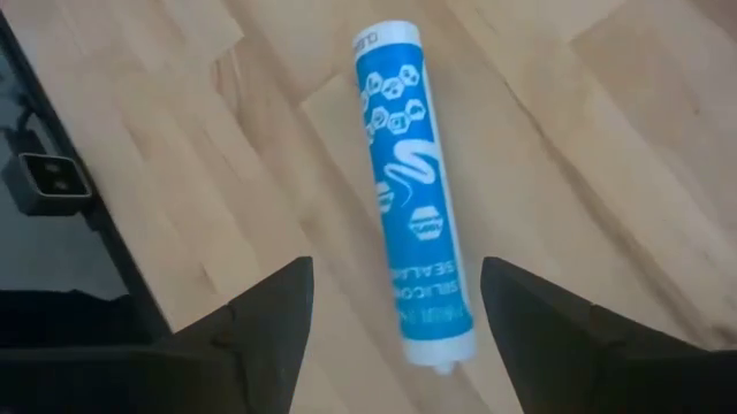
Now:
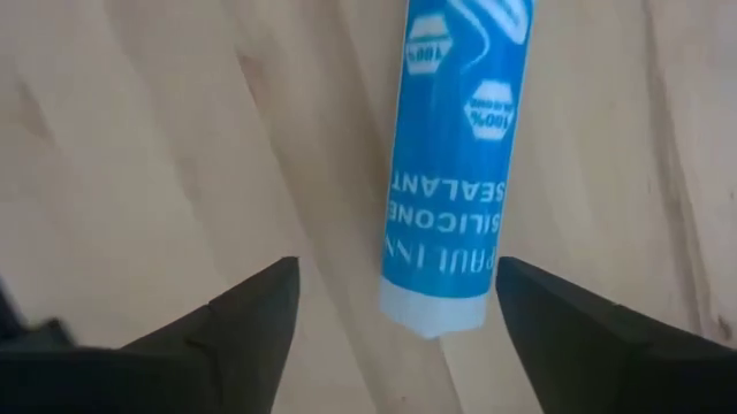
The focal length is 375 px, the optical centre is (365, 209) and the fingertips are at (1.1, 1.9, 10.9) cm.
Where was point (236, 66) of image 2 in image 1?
[298, 227]
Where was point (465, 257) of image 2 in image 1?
[438, 311]
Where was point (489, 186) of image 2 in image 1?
[439, 265]
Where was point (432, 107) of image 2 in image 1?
[392, 229]
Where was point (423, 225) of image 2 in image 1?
[407, 297]
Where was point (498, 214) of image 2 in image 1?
[454, 280]
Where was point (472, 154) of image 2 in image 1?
[421, 249]
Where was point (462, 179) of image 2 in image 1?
[420, 265]
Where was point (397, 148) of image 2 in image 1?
[385, 255]
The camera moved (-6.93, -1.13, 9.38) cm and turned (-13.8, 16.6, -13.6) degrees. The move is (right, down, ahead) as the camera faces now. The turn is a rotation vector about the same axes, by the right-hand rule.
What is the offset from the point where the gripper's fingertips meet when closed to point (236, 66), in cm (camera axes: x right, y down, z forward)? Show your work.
In image 1: (298, 227)
Lens distortion: small
With the camera's turn undone = (298, 227) rotated by (13.8, -16.6, 13.6) degrees = (182, 100)
Shift in x = 182 − 236 = -54 px
Pixels from centre = 182 − 365 = -183 px
Depth = (focal length × move right − pixels from centre × move ahead) / shift = (375 × (-6.93) − (-183) × 9.38) / (-54) = (-2598.75 − (-1716.54)) / (-54) = -882.21 / (-54) = 16.3 cm
Right of the camera = (x − centre x) × depth / focal length = (236 − 365) × 16.3 / 375 = -5.6 cm
Down from the camera = (y − centre y) × depth / focal length = (66 − 209) × 16.3 / 375 = -6.2 cm
From the fingertips = (right, down, depth) − fingertips = (-5.6, -6.2, 16.3) − (1.1, 1.9, 10.9) = (-6.7, -8.1, 5.4) cm
Is that point where the fingertips would close? no
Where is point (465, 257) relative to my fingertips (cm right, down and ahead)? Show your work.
In image 1: (438, 311)
Lens distortion: small
With the camera's turn undone = (438, 311) rotated by (13.8, -16.6, 13.6) degrees = (314, 219)
Shift in x = 314 − 465 = -151 px
Pixels from centre = 314 − 365 = -51 px
Depth = (focal length × move right − pixels from centre × move ahead) / shift = (375 × (-6.93) − (-51) × 9.38) / (-151) = (-2598.75 − (-478.38)) / (-151) = -2120.37 / (-151) = 14.0 cm
Right of the camera = (x − centre x) × depth / focal length = (465 − 365) × 14.0 / 375 = 3.7 cm
Down from the camera = (y − centre y) × depth / focal length = (257 − 209) × 14.0 / 375 = 1.8 cm
From the fingertips = (right, down, depth) − fingertips = (3.7, 1.8, 14.0) − (1.1, 1.9, 10.9) = (2.6, -0.1, 3.1) cm
Is that point where the fingertips would close? no
